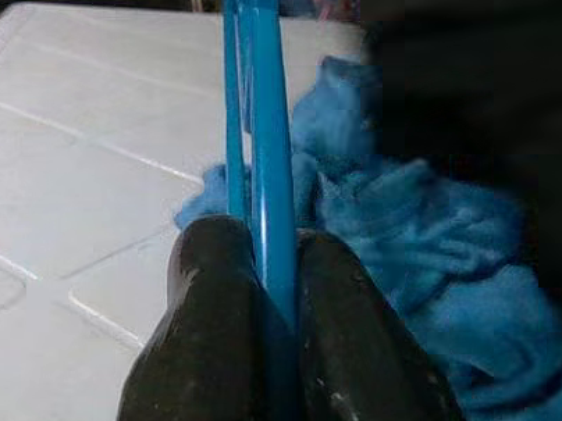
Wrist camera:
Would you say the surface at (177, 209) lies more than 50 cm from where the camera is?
No.
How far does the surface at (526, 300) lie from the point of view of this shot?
16.7 cm.
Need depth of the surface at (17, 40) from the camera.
53.0 cm.
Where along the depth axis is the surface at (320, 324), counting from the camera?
6.9 cm.
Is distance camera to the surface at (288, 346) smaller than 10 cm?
Yes.
